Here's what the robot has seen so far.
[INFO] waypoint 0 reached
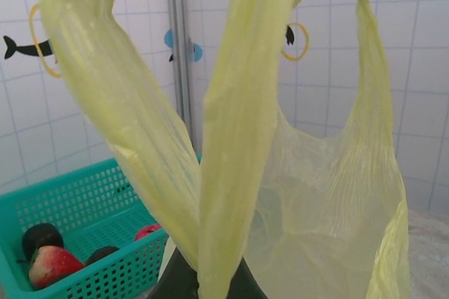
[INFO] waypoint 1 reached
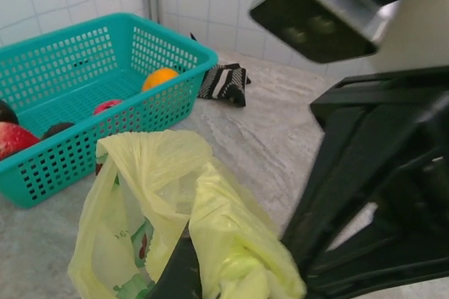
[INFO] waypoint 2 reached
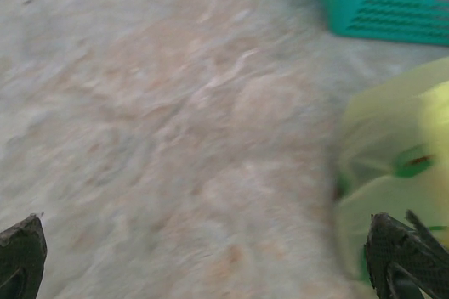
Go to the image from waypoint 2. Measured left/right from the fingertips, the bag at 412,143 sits 13 cm to the right.
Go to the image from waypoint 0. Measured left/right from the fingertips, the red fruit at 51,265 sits 21 cm to the left.
